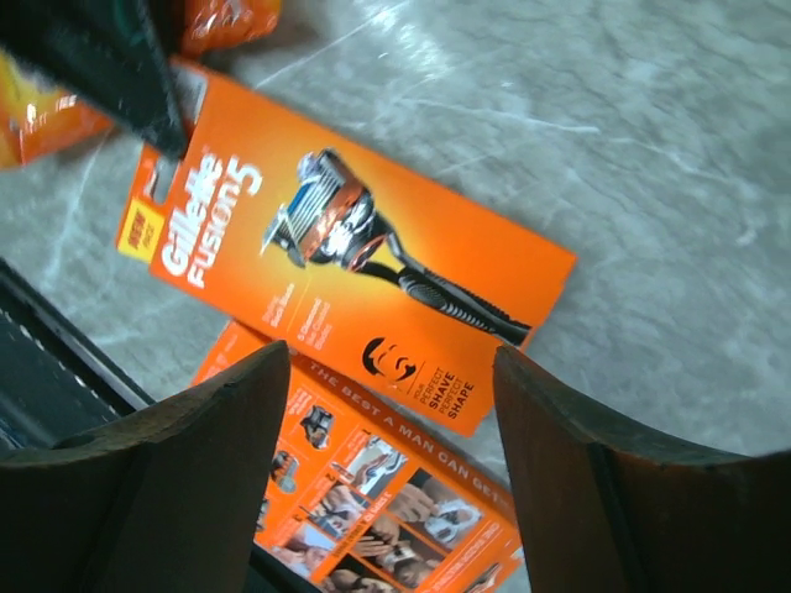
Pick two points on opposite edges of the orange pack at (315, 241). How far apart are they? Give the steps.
Physical span: about 19.8 cm
Edges: (142, 153), (523, 347)
Apparent span = sqrt((523 - 142)^2 + (347 - 153)^2) = 428 px
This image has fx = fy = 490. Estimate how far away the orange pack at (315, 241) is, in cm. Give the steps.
Depth = focal length * physical span / apparent span = 490 * 19.8 / 428 = 22.7 cm
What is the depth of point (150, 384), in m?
0.276
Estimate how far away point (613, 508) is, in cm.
6.2
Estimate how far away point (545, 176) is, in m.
0.223
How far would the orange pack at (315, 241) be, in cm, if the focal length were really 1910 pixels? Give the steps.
Depth = focal length * physical span / apparent span = 1910 * 19.8 / 428 = 88.4 cm
